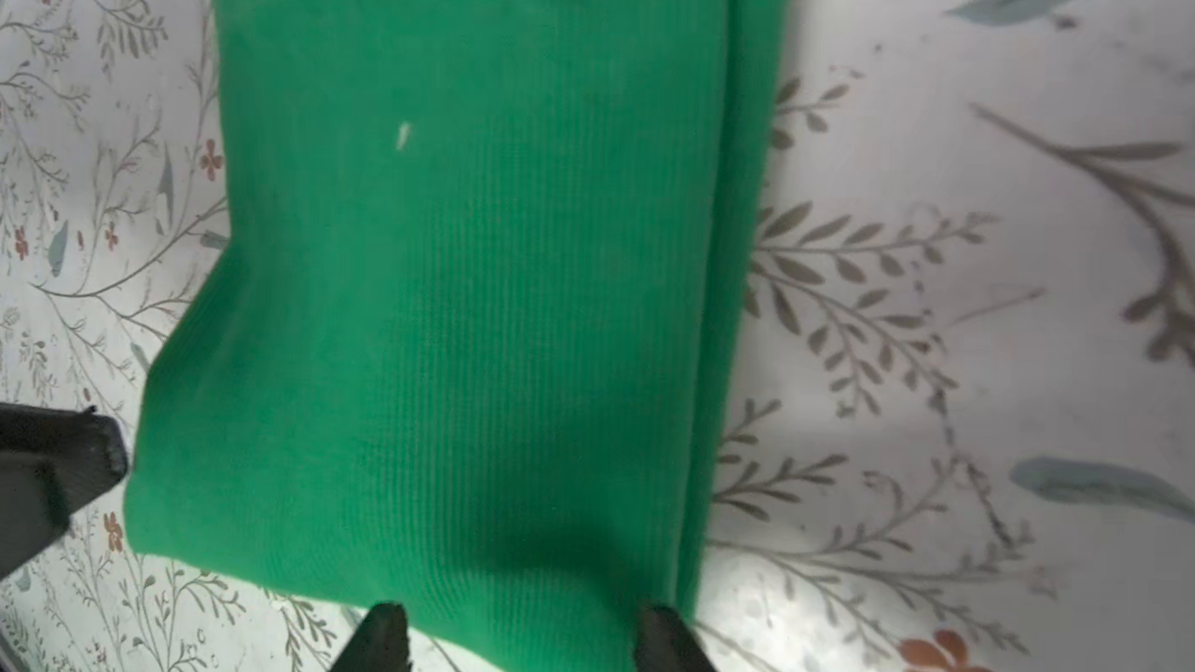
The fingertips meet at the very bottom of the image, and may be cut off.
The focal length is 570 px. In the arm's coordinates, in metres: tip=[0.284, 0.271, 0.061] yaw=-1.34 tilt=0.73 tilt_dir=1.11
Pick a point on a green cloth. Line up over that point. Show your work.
Green cloth: pixel (435, 399)
Where the gripper would land: (562, 599)
Offset right in the picture ~ -0.022 m
Offset up in the picture ~ 0.035 m
Picture right, in the arm's axes = (cos(yaw), sin(yaw)) = (cos(-1.34), sin(-1.34)) = (0.229, -0.973)
Picture up, in the arm's axes = (-sin(yaw), cos(yaw)) = (0.973, 0.229)
Move = offset right * picture right + offset up * picture up = -0.022 * (0.229, -0.973) + 0.035 * (0.973, 0.229) = (0.029, 0.029) m
Goal = tip + move = (0.284, 0.271) + (0.029, 0.029) = (0.313, 0.300) m
Length of the move = sqrt(0.029**2 + 0.029**2) = 0.041 m
Lined up to begin with (within 0.02 m)? 0.041 >= 0.02, so no
